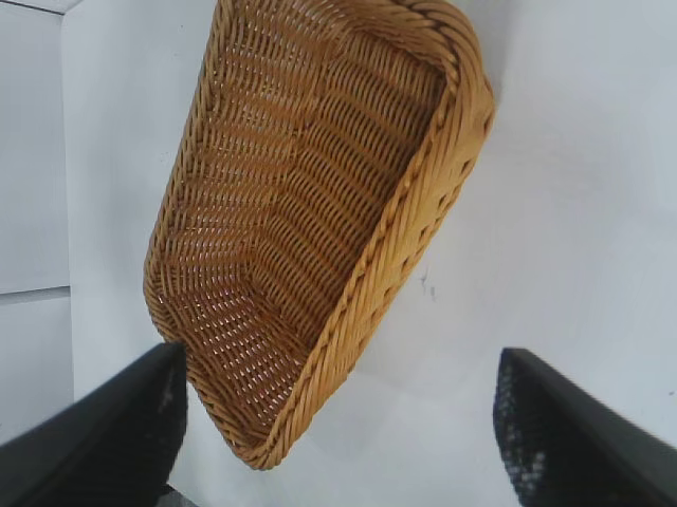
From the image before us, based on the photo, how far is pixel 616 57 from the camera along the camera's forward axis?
0.263m

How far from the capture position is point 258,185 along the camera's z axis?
40.5cm

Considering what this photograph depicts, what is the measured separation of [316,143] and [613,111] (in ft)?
0.642

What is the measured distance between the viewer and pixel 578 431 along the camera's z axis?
8.6cm

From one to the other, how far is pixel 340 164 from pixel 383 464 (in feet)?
0.670

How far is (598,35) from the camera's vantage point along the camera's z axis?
0.880 feet

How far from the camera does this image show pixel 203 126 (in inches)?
14.12

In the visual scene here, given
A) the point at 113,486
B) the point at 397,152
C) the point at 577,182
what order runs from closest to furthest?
the point at 113,486 < the point at 577,182 < the point at 397,152

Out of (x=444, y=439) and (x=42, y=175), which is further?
(x=42, y=175)

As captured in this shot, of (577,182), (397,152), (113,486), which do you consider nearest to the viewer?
(113,486)

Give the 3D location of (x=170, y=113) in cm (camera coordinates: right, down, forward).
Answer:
(-16.6, -12.5, 53.0)

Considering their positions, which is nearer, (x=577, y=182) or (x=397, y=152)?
(x=577, y=182)

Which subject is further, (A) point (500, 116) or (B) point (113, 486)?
(A) point (500, 116)

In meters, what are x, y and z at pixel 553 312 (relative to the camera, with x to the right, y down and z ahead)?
(0.110, 0.037, 0.284)

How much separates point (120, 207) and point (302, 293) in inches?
11.78

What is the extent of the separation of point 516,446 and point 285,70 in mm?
311

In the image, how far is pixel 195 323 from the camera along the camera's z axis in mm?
393

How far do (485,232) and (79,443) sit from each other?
0.262m

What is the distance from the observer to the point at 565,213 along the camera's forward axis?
280mm

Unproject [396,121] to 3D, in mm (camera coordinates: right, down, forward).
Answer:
(34, -76, 343)

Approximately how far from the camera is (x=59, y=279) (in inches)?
27.99

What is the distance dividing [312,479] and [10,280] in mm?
490

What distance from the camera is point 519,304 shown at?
0.296 meters
